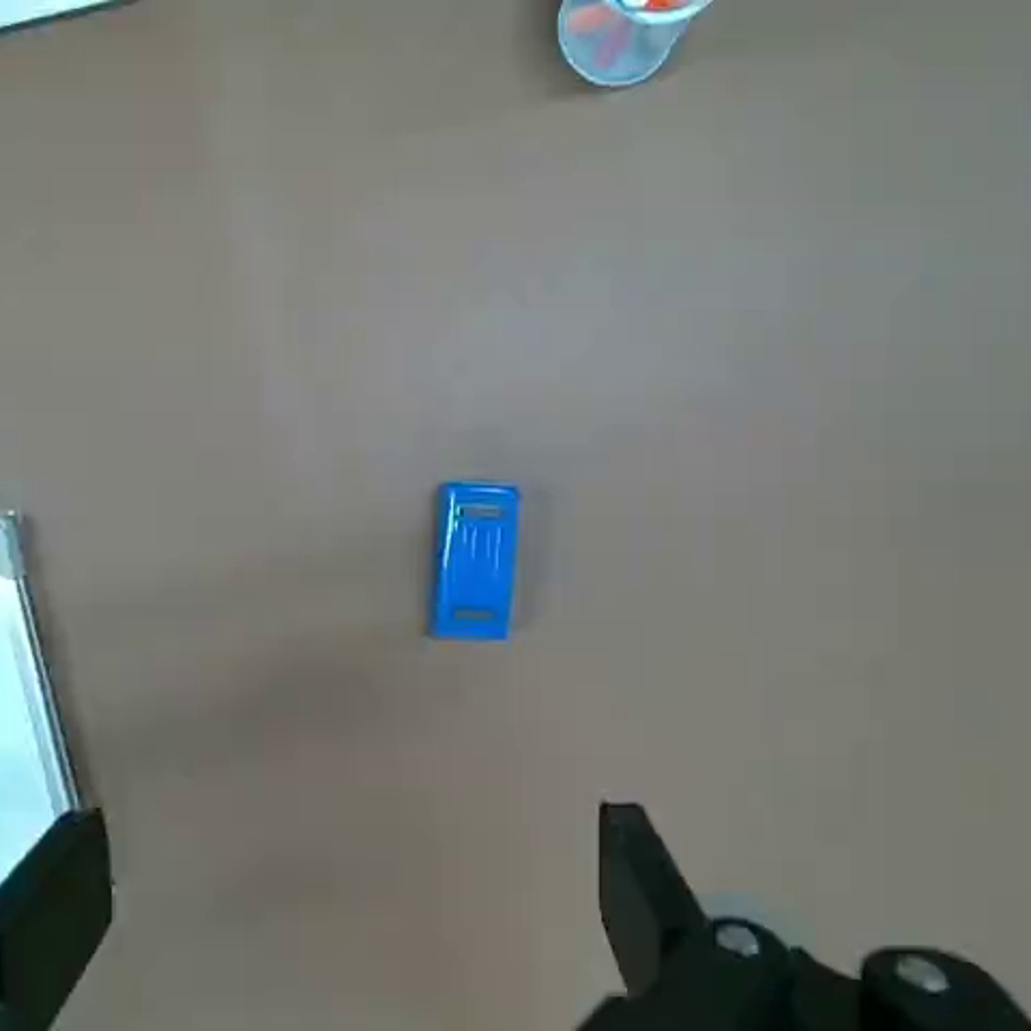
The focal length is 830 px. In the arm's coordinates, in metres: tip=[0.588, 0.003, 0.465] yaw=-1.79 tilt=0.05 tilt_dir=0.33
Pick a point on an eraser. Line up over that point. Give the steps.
Eraser: pixel (473, 559)
Going straight down, the gripper lands at: (412, 547)
Error right in the picture: about 0.042 m
Error up in the picture: about -0.005 m
Picture right, in the arm's axes = (cos(yaw), sin(yaw)) = (cos(-1.79), sin(-1.79)) = (-0.217, -0.976)
Picture up, in the arm's axes = (-sin(yaw), cos(yaw)) = (0.976, -0.217)
Move = error right * picture right + error up * picture up = 0.042 * (-0.217, -0.976) + (-0.005) * (0.976, -0.217) = (-0.014, -0.040) m
New position = tip + move = (0.588, 0.003) + (-0.014, -0.040) = (0.574, -0.037) m
Distance to move = sqrt((-0.014)^2 + (-0.040)^2) = 0.042 m
Lined up before moving (within 0.02 m)? 0.042 >= 0.02, so no
